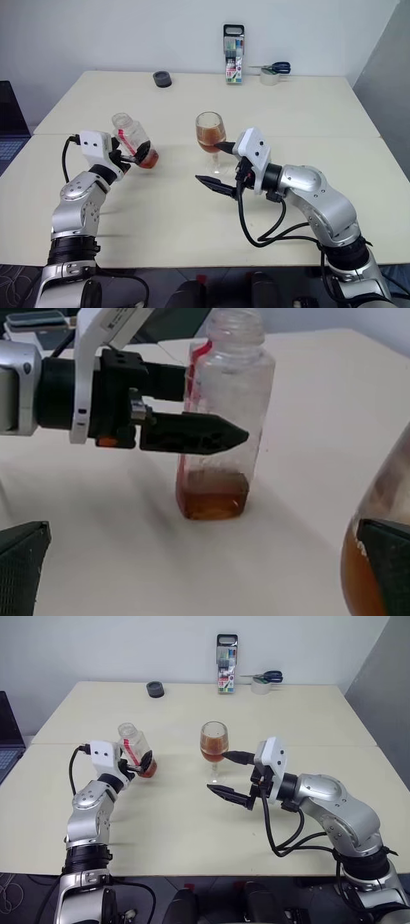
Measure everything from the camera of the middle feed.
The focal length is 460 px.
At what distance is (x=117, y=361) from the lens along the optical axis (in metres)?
0.317

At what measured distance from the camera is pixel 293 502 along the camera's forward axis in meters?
0.414

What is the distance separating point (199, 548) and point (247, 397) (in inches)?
4.59

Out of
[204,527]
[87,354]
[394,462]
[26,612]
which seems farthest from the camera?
[204,527]

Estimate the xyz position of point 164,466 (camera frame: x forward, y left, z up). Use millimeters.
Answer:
(437, 39, -5)

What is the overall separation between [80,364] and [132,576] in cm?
14.7

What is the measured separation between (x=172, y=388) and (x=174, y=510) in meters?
0.100

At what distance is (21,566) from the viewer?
8.2cm

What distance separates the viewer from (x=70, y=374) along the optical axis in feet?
1.013

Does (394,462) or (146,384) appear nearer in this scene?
(394,462)

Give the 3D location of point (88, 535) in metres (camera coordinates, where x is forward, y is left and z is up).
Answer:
(0.342, 0.089, -0.056)

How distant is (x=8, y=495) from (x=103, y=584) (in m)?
0.130

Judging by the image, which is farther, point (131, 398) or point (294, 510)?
point (294, 510)

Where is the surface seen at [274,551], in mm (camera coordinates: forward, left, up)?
(356, -52, -69)

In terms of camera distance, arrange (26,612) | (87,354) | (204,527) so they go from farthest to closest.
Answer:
(204,527), (87,354), (26,612)

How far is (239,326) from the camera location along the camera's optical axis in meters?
0.301

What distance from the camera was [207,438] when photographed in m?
0.334

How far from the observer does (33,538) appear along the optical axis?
89 mm

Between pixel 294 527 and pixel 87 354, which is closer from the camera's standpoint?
pixel 87 354

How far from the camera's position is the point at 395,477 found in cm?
16.5

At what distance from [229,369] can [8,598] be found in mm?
254

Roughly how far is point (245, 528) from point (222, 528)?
19mm

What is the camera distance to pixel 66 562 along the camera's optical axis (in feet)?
1.031
